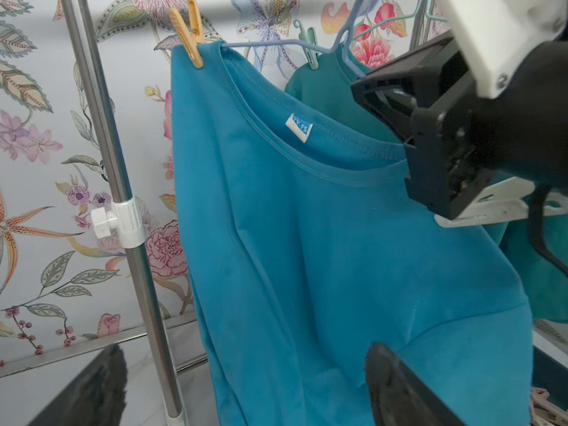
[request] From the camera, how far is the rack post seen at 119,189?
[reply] 0.280 metres
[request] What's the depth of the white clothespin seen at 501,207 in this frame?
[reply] 0.194 metres
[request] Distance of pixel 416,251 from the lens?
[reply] 0.266 metres
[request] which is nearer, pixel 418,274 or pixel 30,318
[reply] Pixel 418,274
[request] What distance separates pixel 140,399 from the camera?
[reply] 0.530 metres
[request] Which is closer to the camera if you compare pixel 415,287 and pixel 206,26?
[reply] Pixel 415,287
